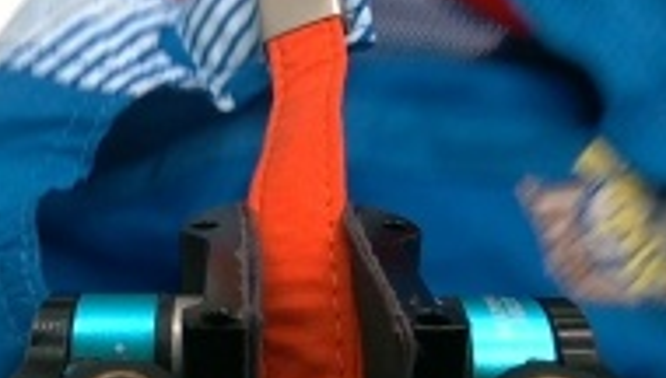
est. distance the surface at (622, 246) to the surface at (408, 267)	95 mm
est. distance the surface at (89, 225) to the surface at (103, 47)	31 mm
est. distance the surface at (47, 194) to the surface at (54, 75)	23 mm
